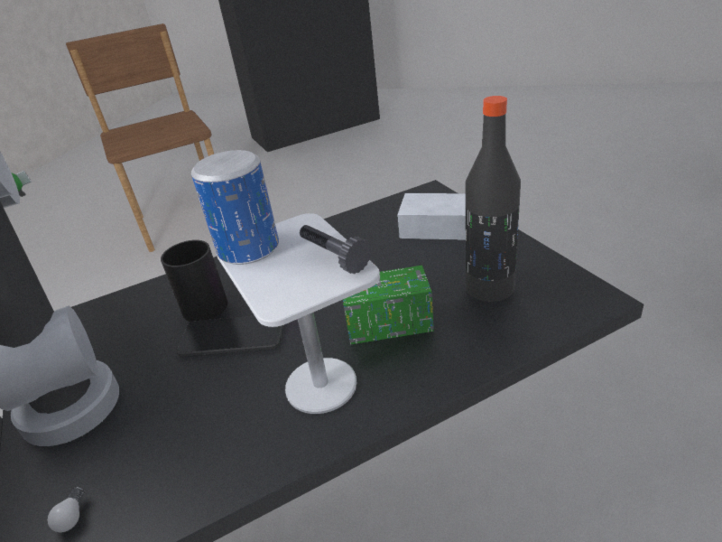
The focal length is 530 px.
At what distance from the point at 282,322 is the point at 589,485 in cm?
107.6

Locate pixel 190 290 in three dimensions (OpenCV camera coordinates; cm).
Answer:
(-26.5, 3.0, 82.9)

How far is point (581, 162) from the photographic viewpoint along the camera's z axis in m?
2.67

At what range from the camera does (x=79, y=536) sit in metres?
0.58

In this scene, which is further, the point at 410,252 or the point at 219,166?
the point at 410,252

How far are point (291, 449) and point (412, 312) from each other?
251 millimetres

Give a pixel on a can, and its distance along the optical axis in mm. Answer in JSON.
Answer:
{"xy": [236, 206], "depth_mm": 560}

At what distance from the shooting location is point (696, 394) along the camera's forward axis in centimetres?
144.6

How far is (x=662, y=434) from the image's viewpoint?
1356 mm

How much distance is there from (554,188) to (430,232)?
1.71 meters

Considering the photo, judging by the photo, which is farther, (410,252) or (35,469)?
(410,252)

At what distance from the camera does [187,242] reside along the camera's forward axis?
0.86 meters

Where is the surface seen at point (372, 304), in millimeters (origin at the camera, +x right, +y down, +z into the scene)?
(16, 47, 743)

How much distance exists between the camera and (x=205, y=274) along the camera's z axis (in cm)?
82.8

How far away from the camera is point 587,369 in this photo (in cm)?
156.0

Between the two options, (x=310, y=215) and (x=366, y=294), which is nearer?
(x=310, y=215)

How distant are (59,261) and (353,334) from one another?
2184mm

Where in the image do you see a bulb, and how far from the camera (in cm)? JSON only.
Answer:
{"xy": [66, 512], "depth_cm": 57.5}

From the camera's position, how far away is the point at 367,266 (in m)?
0.57

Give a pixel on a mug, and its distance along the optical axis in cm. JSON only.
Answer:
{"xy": [194, 280], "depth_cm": 82.1}

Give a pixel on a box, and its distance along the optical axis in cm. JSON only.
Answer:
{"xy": [432, 216], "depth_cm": 96.1}
